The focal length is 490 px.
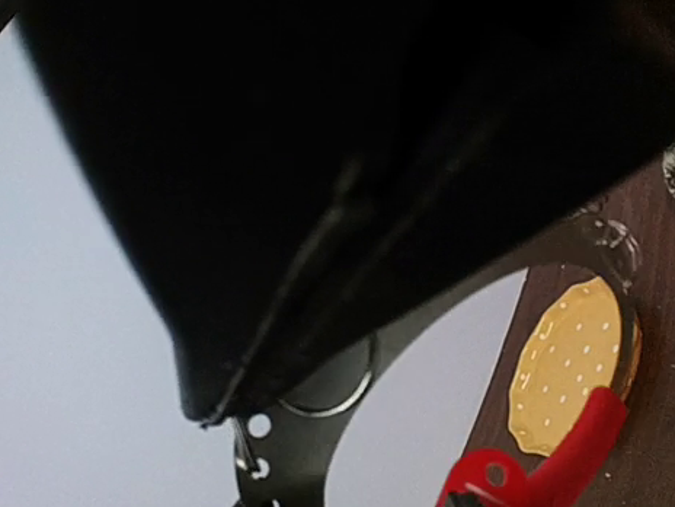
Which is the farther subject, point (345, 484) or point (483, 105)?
point (345, 484)

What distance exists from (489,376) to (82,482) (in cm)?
57.5

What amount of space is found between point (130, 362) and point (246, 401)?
59.1 cm

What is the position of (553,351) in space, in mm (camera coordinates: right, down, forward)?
(242, 110, 506)

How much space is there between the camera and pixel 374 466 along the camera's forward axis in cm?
59.8

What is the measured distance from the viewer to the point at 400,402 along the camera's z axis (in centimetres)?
62.3

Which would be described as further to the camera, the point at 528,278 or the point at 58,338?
the point at 528,278

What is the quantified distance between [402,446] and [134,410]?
35.3 centimetres

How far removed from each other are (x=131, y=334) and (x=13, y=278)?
195mm

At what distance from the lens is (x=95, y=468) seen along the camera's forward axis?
0.54 meters

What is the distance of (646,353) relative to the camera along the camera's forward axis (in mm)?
371

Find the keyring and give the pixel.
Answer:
[280, 481]

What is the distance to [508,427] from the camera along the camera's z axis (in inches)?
21.16

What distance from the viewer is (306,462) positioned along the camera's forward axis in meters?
0.09

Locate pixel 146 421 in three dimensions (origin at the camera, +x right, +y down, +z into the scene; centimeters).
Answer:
(-24.6, 21.3, 57.0)

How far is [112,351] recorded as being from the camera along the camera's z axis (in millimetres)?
583

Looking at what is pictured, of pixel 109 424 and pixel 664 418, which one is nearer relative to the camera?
pixel 664 418

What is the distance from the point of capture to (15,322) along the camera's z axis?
565mm
